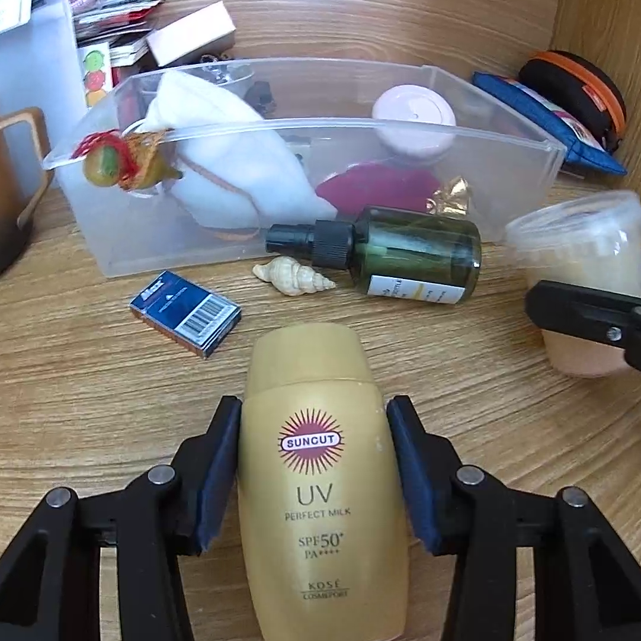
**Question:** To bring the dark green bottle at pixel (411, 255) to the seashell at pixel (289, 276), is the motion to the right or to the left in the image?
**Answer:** left

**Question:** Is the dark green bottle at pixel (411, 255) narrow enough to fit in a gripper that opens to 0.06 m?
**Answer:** yes

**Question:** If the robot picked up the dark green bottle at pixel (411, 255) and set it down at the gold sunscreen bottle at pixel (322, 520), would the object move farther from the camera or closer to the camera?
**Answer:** closer

